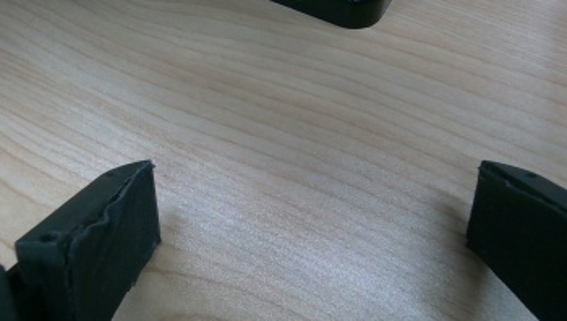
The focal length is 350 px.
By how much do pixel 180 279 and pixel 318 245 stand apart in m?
0.037

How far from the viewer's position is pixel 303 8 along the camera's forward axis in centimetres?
13.7

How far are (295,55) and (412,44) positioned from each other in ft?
0.145

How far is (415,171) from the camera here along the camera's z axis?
106 millimetres

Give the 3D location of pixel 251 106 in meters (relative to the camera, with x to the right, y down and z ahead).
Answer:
(-0.010, -0.018, 0.117)

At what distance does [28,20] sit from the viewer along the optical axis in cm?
13.7

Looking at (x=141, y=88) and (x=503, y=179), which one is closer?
(x=503, y=179)

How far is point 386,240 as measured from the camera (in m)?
0.096

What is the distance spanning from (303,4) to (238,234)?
9.2 centimetres

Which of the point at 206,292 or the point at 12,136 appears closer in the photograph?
the point at 206,292

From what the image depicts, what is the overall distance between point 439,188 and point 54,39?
0.480 feet

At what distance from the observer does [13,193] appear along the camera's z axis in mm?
102

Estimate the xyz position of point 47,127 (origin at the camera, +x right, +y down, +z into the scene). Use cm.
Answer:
(-7.6, -1.1, 11.3)

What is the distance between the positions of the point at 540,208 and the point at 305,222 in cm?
5.4

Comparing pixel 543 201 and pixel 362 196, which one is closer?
pixel 543 201

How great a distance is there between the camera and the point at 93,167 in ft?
0.349

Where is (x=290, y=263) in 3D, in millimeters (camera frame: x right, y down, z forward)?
(2, 27, 93)

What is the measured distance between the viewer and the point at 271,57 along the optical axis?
0.127 m

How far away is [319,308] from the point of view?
0.088 metres

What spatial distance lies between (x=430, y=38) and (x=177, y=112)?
0.097 m

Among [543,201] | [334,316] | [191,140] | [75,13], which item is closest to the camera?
[543,201]

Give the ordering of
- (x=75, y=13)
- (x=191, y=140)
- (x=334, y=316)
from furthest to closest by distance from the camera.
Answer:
(x=75, y=13)
(x=191, y=140)
(x=334, y=316)

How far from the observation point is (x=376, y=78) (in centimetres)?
12.3
